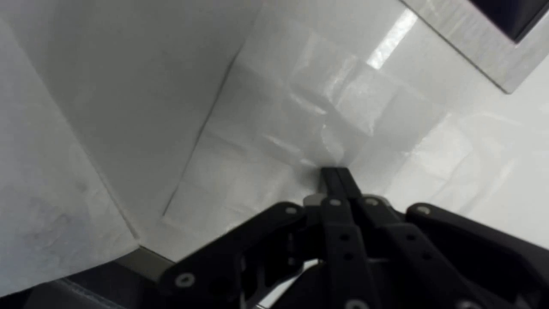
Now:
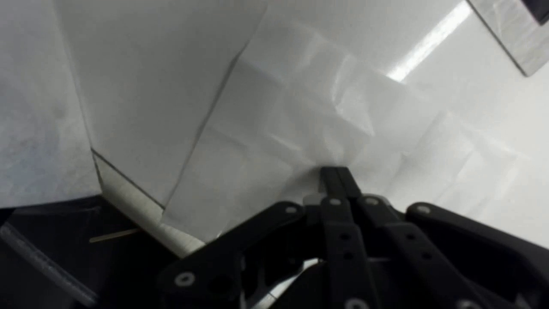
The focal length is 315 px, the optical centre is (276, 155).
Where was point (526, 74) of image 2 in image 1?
[507, 92]
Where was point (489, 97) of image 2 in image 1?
[474, 115]
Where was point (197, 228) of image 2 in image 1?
hidden
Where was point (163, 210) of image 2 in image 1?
hidden
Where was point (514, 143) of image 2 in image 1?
[502, 151]
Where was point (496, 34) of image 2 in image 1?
[473, 60]
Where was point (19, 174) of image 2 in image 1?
[59, 245]
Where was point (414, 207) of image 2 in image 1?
on the gripper
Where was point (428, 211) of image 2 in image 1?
on the gripper
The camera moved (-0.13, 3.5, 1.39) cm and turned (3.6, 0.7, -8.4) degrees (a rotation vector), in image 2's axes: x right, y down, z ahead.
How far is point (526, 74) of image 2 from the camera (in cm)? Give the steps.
Match in image 1: (507, 92)
Lens distortion: small
With the camera's turn undone = (507, 92) rotated by (-3.6, -0.7, 8.4) degrees = (505, 146)
Shift in y = 146 − 74 = 72 px
Pixels from centre = 146 − 155 = -9 px
Depth = (focal length × move down − pixels from centre × move ahead) ÷ shift = (315 × 3.5 − (-9) × 1.39) ÷ 72 = (1102.5 − (-12.51)) ÷ 72 = 1115.01 ÷ 72 = 15.5 cm
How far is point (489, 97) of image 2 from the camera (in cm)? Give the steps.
Match in image 1: (474, 115)
Lens distortion: small
With the camera's turn undone = (474, 115) rotated by (-3.6, -0.7, 8.4) degrees = (470, 164)
Shift in y = 164 − 97 = 67 px
Pixels from centre = 164 − 155 = 9 px
Depth = (focal length × move down − pixels from centre × move ahead) ÷ shift = (315 × 3.5 − 9 × 1.39) ÷ 67 = (1102.5 − 12.51) ÷ 67 = 1089.99 ÷ 67 = 16.3 cm
